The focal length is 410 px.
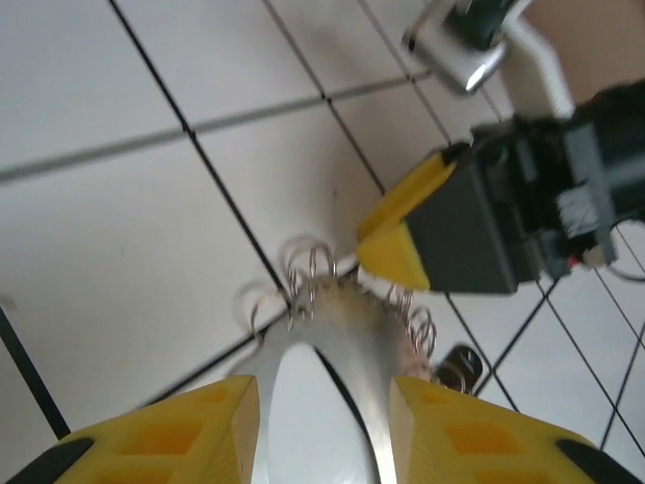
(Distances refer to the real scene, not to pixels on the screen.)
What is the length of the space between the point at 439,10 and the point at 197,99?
4.77 inches

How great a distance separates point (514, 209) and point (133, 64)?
18.7 centimetres

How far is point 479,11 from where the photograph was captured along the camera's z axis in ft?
0.535

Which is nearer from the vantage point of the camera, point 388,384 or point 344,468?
point 344,468

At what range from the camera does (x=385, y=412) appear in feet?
0.663

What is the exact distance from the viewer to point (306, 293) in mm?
203

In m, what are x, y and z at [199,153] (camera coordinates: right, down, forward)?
(-0.060, -0.043, 0.199)

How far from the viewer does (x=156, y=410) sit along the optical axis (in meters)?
0.073

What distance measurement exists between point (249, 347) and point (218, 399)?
100 millimetres

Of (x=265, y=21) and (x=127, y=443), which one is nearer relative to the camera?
(x=127, y=443)

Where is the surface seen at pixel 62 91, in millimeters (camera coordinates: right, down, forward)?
(-111, -64, 173)

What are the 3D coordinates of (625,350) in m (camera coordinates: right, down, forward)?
(0.265, 0.094, 0.357)

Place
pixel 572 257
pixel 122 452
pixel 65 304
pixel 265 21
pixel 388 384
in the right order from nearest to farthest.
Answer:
pixel 122 452 < pixel 65 304 < pixel 572 257 < pixel 388 384 < pixel 265 21

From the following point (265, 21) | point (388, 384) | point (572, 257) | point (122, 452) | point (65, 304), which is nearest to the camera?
point (122, 452)

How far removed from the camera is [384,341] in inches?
8.57

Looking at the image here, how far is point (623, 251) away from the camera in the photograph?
434 mm

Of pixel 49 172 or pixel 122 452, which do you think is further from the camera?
pixel 49 172

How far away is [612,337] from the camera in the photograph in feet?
1.160

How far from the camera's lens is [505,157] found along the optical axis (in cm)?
16.2

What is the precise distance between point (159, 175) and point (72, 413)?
0.100 metres

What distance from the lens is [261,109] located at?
0.755 feet

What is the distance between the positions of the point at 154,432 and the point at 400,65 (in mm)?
321

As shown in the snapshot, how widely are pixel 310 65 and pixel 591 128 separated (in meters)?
0.176
